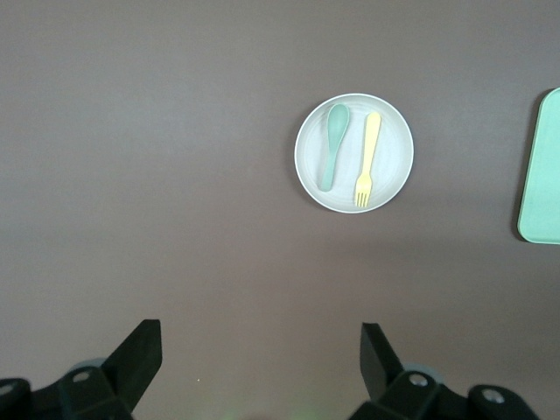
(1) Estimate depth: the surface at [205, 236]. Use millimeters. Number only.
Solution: 625
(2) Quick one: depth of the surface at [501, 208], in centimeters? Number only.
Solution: 60.1
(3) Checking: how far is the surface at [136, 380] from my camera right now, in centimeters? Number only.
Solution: 12.6
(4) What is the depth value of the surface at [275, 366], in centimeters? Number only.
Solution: 66.6
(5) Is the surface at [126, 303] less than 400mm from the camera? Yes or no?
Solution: no
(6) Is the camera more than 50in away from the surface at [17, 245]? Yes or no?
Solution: no
